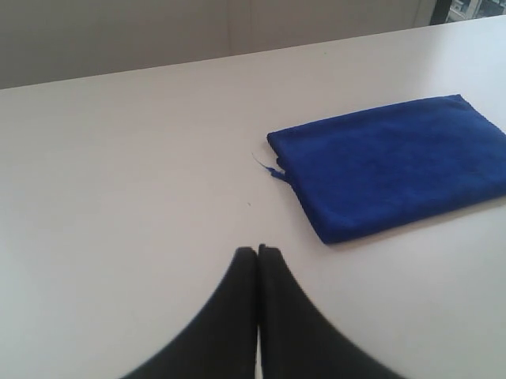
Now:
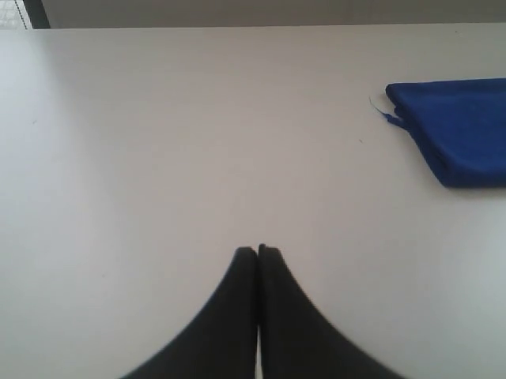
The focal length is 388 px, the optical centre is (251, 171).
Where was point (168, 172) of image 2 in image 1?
[59, 286]
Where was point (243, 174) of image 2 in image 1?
[139, 269]
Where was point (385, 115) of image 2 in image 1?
[268, 169]
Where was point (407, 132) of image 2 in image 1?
[290, 185]
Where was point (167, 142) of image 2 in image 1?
[53, 245]
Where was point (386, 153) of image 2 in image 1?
[273, 214]
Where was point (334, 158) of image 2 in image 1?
[227, 229]
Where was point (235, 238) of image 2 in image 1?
[138, 355]
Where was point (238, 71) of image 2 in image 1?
[121, 134]
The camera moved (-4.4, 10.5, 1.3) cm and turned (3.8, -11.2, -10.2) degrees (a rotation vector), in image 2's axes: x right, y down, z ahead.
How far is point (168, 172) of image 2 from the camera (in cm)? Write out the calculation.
Match in image 1: (59, 286)
Lens distortion: small
Corrected for the turn = (59, 286) rotated by (-3.8, 11.2, 10.2) degrees = (125, 277)
Parallax in y = 277 - 172 = 105 px
Pixels from centre = 277 - 171 = 106 px
Depth = (focal length * move down - pixels from centre * move ahead) / parallax = (388 * 10.5 - 106 * 1.3) / 105 = (4074 - 137.8) / 105 = 3936.2 / 105 = 37.5 cm
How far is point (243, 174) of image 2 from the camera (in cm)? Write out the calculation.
Match in image 1: (139, 269)
Lens distortion: small
Corrected for the turn = (139, 269) rotated by (-3.8, 11.2, 10.2) degrees = (199, 278)
Parallax in y = 278 - 174 = 104 px
Pixels from centre = 278 - 171 = 107 px
Depth = (focal length * move down - pixels from centre * move ahead) / parallax = (388 * 10.5 - 107 * 1.3) / 104 = (4074 - 139.1) / 104 = 3934.9 / 104 = 37.8 cm
